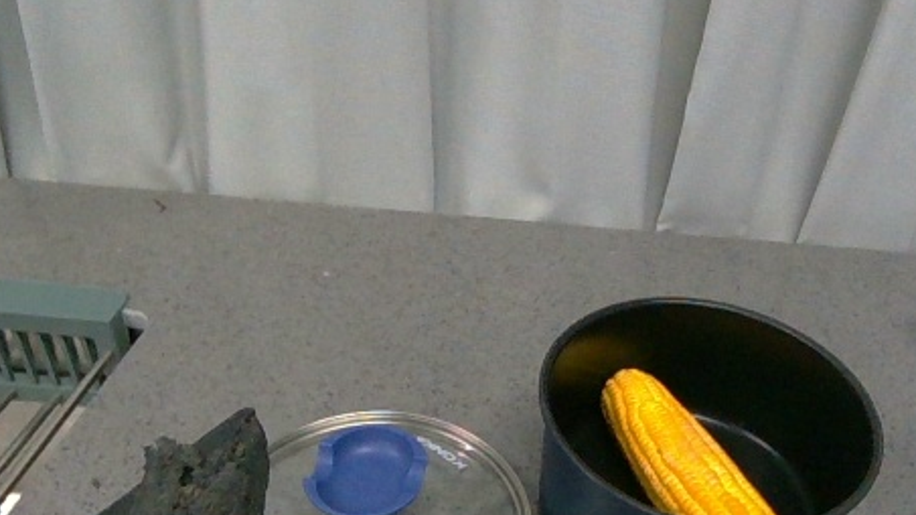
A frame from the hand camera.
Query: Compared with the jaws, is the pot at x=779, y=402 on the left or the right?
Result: Right, no doubt.
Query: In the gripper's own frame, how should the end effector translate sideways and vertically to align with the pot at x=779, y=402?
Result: The gripper should go 13.9 cm right and 22.5 cm down.
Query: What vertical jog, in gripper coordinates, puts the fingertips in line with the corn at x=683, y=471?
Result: Go 20.4 cm down.
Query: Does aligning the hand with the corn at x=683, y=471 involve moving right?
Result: Yes.
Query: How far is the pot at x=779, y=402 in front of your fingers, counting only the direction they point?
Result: Something like 29.8 cm.
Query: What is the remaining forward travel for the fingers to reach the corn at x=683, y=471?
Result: 21.8 cm along the approach axis.
